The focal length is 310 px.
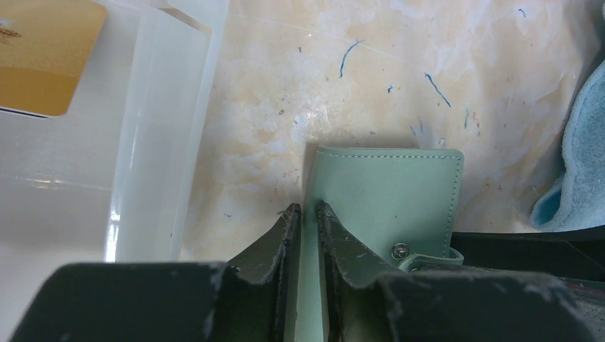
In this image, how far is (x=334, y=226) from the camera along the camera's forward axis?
0.382ft

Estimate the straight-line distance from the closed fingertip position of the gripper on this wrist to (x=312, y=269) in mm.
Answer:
30

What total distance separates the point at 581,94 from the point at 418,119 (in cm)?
11.6

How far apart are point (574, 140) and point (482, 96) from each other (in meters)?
0.08

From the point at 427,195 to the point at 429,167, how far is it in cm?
1.4

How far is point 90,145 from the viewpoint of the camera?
0.12m

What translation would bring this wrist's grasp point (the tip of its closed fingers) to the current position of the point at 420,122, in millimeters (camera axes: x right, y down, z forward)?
(60, -45, 15)

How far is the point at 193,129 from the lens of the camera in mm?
132

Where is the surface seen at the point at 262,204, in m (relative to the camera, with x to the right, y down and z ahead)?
(-0.022, 0.016, 0.149)

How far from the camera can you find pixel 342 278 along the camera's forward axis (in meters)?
0.07

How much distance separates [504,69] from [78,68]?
0.20 meters

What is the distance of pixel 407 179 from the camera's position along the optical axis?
146 mm

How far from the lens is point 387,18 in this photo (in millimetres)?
146

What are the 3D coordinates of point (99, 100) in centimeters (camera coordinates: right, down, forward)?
(-8.1, -2.7, 11.8)

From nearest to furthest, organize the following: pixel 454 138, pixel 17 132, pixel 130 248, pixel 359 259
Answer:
pixel 359 259 < pixel 17 132 < pixel 130 248 < pixel 454 138

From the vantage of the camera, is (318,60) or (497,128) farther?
(497,128)

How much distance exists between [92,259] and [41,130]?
5.6cm

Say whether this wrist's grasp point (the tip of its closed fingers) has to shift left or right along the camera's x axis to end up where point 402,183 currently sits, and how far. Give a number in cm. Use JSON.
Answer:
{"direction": "right", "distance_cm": 4.5}

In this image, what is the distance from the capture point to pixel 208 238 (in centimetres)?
14.5

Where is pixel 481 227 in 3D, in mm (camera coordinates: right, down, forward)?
(111, 36, 195)

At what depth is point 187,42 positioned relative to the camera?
0.12 m

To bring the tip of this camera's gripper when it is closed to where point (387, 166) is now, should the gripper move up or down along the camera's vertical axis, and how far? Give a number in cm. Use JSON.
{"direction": "up", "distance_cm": 2.1}

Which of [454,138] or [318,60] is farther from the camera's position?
[454,138]

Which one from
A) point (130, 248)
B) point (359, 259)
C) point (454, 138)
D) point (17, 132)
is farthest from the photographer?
point (454, 138)

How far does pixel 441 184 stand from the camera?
0.487 feet

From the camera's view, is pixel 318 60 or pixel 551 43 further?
pixel 551 43

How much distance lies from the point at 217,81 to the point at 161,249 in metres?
0.08
